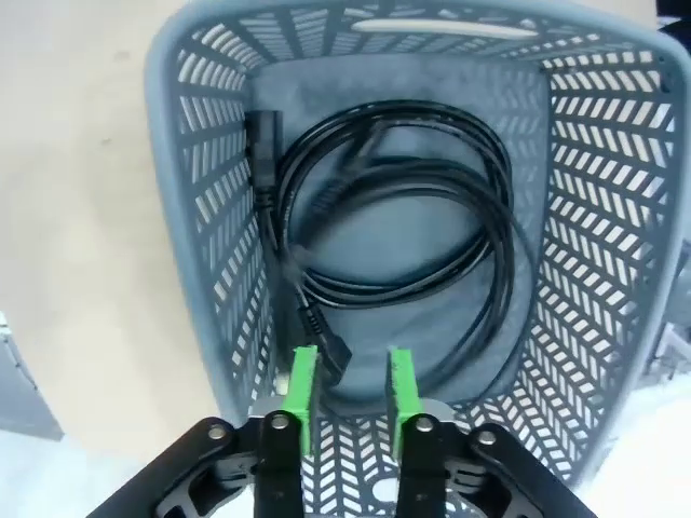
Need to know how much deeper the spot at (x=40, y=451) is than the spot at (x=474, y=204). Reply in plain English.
Roughly 0.944 m farther from the camera.
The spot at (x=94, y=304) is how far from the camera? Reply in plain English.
Around 0.268 m.
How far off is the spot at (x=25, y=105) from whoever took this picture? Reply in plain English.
I'd estimate 0.198 m.
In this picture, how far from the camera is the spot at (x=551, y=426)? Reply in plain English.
The depth is 0.260 m.
